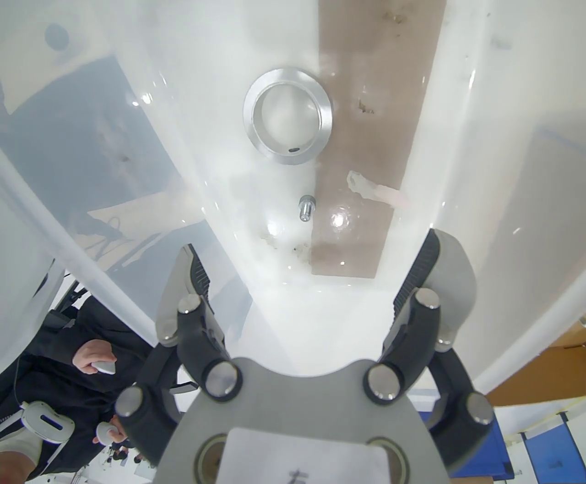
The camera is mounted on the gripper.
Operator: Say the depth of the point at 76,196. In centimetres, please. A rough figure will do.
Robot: 8 cm.
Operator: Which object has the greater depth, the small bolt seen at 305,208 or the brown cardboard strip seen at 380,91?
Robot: The small bolt.
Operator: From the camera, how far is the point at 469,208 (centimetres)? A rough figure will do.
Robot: 16 cm.
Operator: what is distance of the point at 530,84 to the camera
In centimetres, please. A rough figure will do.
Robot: 11 cm.
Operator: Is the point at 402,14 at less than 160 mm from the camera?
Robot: Yes.
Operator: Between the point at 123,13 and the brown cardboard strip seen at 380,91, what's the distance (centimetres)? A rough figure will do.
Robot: 14 cm.
